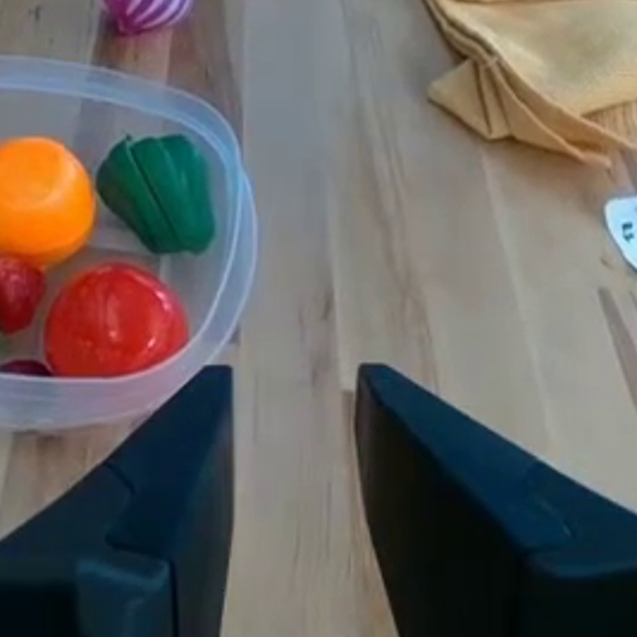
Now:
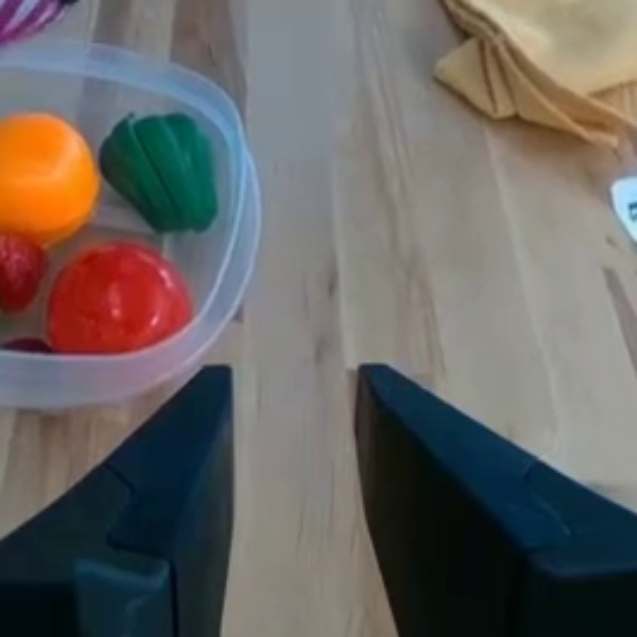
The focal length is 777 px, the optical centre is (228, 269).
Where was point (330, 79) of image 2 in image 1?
[325, 101]
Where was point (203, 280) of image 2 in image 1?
[201, 302]
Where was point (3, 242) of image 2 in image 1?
[1, 264]
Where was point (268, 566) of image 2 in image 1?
[264, 588]
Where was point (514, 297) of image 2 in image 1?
[508, 317]
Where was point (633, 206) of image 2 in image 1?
[626, 226]
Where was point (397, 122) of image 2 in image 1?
[392, 143]
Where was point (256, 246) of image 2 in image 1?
[252, 267]
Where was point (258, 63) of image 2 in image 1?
[255, 84]
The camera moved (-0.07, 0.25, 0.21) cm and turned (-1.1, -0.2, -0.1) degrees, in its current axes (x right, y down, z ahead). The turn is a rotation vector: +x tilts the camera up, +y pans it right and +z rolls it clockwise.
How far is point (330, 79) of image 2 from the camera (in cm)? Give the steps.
Match in image 1: (325, 101)
Lens distortion: small
Without the rotation = (325, 101) rotated by (1.1, 0.2, 0.1) degrees = (328, 85)
Shift in y = 85 - 79 = 6 px, too small to triangulate
Estimated depth: about 43.7 cm
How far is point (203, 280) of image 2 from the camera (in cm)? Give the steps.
Match in image 1: (201, 302)
Lens distortion: small
Without the rotation = (201, 302) rotated by (1.1, 0.2, 0.1) degrees = (204, 287)
Shift in y = 287 - 280 = 7 px, too small to triangulate
Estimated depth: about 34.0 cm
